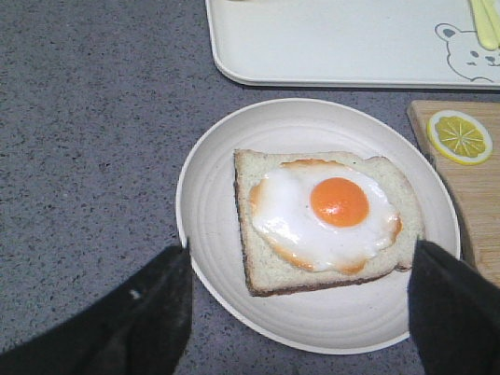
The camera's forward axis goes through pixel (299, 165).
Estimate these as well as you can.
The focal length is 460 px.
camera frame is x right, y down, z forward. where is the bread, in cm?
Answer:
(-1.8, 6.9, 28.7)
